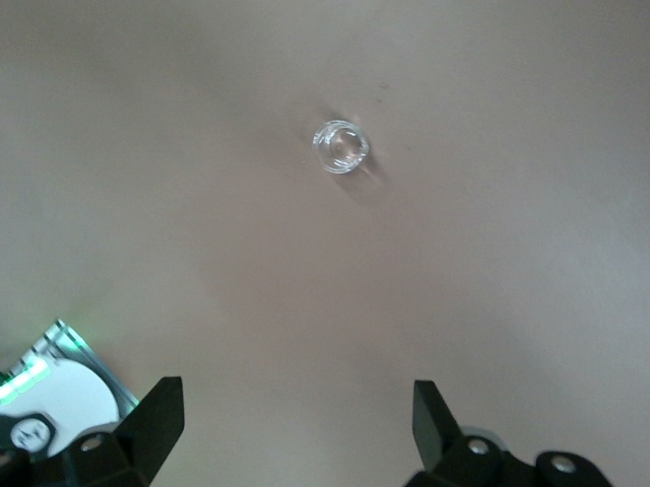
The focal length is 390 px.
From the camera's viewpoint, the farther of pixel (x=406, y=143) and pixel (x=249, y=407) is pixel (x=249, y=407).
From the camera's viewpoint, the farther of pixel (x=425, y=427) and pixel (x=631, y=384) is pixel (x=631, y=384).
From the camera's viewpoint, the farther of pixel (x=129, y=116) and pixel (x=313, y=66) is pixel (x=129, y=116).
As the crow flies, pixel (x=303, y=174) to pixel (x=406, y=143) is 11.7 centimetres.
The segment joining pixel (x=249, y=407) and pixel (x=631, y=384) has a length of 46.1 centimetres.
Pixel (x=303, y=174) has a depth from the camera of 43.9 centimetres.
